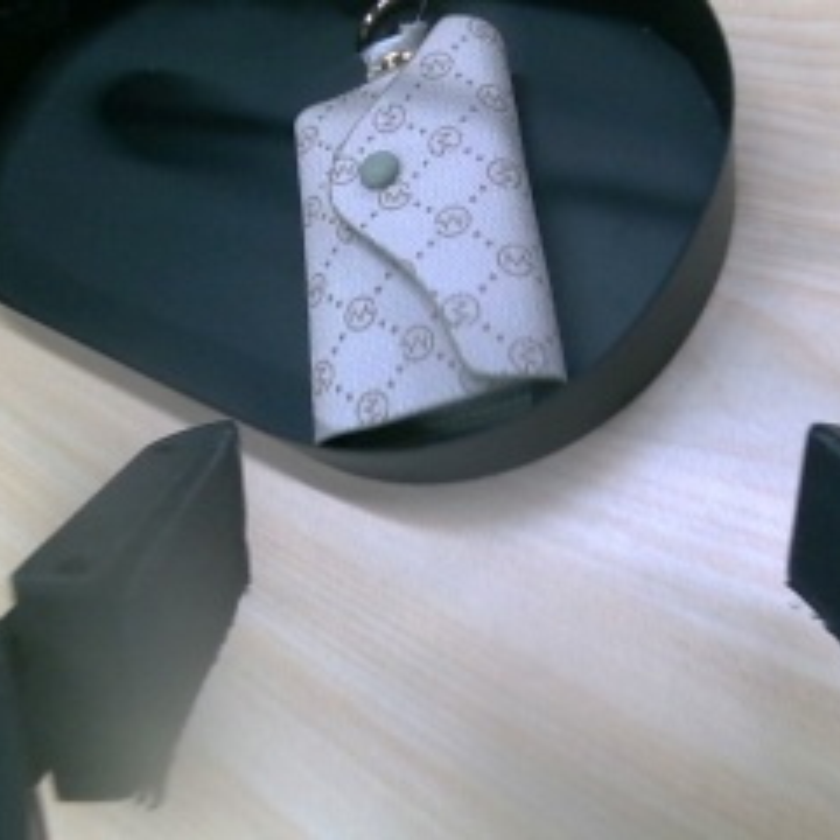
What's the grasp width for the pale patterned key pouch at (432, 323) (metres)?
Something like 0.060 metres.
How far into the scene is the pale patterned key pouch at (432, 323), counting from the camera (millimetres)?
Close to 175 millimetres.
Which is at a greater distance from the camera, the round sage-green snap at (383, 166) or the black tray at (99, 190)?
The black tray, it's more distant.
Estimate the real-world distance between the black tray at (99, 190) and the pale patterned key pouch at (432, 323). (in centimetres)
roughly 16.5 centimetres
